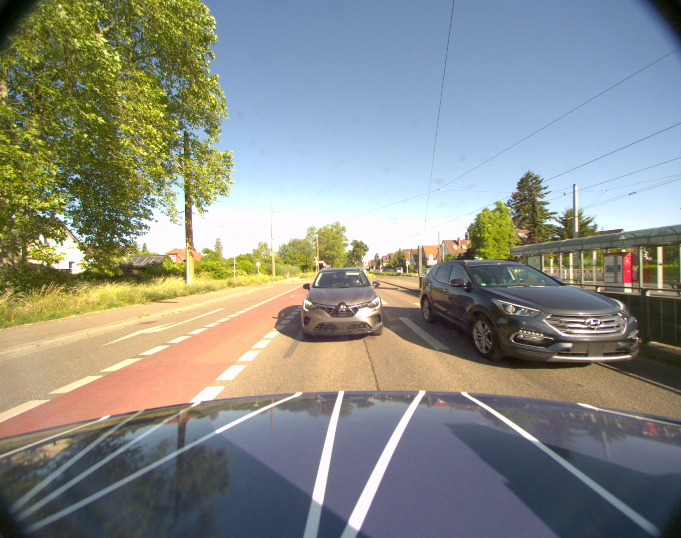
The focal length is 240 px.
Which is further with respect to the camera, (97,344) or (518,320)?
(97,344)

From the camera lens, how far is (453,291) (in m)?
4.65

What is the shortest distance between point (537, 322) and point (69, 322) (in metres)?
12.3

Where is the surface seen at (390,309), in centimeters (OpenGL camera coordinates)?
(195, -150, -965)

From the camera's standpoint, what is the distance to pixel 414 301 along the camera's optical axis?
37.7ft

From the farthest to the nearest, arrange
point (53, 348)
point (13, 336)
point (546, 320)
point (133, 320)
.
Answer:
1. point (133, 320)
2. point (13, 336)
3. point (53, 348)
4. point (546, 320)

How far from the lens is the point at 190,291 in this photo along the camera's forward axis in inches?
551

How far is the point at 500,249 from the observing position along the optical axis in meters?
40.1

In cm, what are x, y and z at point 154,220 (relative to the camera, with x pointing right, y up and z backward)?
(-920, 251, -1173)

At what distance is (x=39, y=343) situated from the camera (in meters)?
5.76

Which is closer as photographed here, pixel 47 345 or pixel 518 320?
pixel 518 320

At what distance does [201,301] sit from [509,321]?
13.5m

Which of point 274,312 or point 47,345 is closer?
point 47,345

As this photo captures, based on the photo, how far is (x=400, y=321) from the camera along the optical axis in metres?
7.27

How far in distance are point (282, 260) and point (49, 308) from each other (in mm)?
53612

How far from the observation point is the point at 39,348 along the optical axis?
214 inches

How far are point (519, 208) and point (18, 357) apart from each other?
295 feet

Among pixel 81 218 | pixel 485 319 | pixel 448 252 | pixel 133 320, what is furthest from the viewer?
pixel 448 252

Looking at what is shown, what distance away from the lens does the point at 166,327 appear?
7.52 metres

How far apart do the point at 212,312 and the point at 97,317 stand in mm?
3670

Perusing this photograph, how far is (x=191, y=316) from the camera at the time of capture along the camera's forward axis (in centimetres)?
931

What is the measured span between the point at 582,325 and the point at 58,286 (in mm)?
16652

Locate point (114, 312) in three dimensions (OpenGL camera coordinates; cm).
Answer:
(-894, -159, -938)
